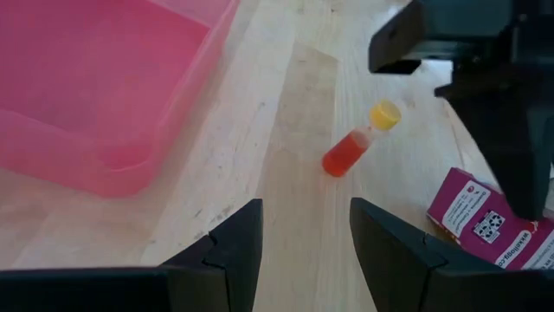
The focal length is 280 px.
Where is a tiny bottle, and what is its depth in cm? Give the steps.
Location: (341, 157)
Endpoints: (327, 171), (395, 105)
Size in pixels = sqrt((395 - 327)^2 + (171 - 105)^2) = 95 px
Physical size ≈ 6.5 cm
Depth = focal length * physical size / size in pixels = 280 * 6.5 / 95 = 19.2 cm
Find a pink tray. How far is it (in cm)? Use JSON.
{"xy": [108, 61], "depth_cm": 18.6}
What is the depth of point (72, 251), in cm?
12.6
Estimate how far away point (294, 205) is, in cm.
18.1
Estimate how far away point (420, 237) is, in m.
0.072
